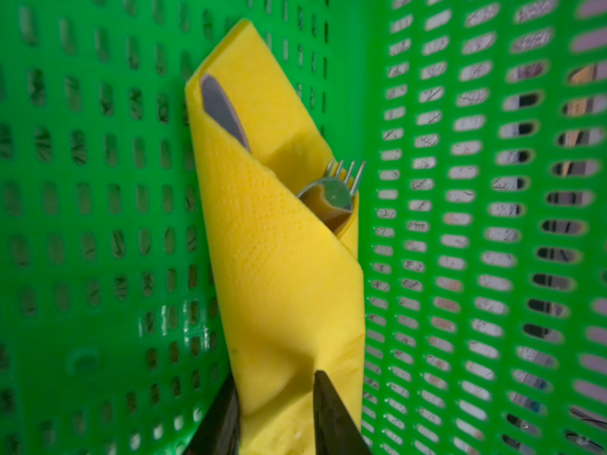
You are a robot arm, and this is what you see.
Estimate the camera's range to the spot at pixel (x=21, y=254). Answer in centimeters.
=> 5.3
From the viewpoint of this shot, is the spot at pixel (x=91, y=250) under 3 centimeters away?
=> no
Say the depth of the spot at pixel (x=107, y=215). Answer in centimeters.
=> 6.3
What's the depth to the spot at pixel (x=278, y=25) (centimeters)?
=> 8.8
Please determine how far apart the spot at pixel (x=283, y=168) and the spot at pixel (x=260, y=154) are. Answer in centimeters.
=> 0.9
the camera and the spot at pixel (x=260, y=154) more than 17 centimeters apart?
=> no
